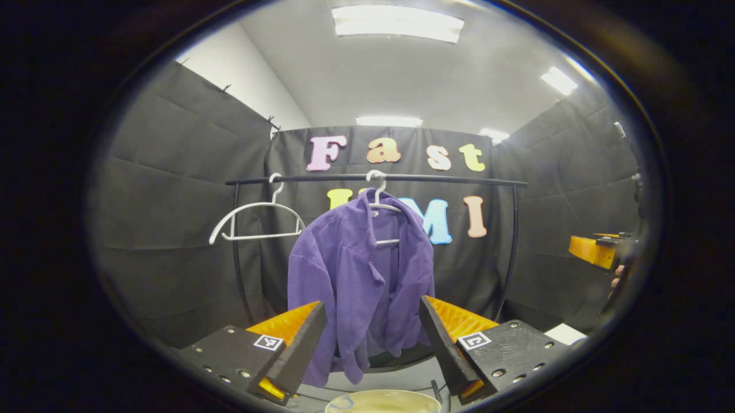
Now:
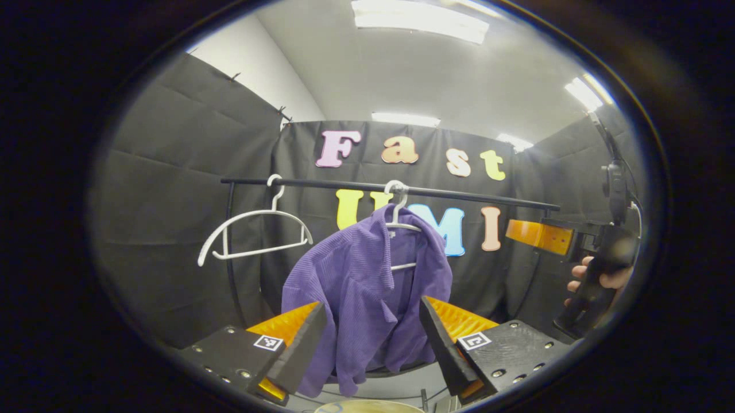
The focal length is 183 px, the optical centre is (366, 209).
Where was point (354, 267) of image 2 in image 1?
[346, 236]
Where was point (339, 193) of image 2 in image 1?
[329, 193]
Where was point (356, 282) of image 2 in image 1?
[348, 249]
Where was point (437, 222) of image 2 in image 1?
[423, 213]
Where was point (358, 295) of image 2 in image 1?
[350, 260]
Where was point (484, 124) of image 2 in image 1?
[465, 121]
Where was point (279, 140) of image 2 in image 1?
[271, 149]
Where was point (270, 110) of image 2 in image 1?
[260, 120]
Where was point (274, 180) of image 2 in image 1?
[275, 178]
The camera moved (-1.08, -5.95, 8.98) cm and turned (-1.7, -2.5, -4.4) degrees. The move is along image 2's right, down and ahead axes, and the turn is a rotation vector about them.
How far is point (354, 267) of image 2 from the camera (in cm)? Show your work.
Same point in image 1: (346, 236)
Lens distortion: too large to triangulate
Estimated depth ≈ 29.1 cm
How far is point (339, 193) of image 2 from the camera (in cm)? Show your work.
Same point in image 1: (329, 193)
Lens distortion: small
Without the rotation = (329, 193) rotated by (1.7, 2.5, 4.4) degrees = (339, 185)
Parallax in y = 185 − 193 = -8 px, too small to triangulate
Estimated depth ≈ 116.4 cm
